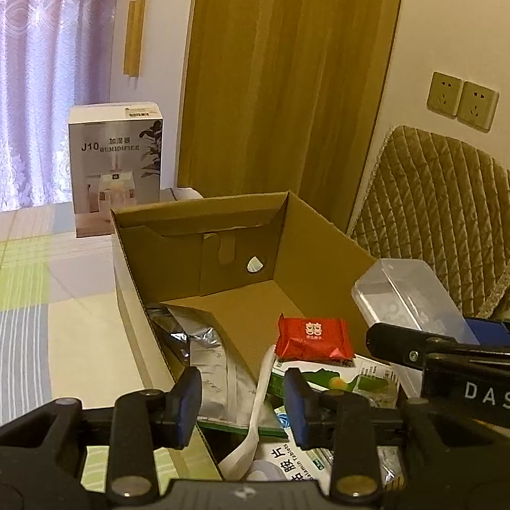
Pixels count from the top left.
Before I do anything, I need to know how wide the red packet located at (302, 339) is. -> ~39 millimeters
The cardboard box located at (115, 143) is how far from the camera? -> ~484 millimeters
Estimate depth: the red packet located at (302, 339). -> ~322 millimeters
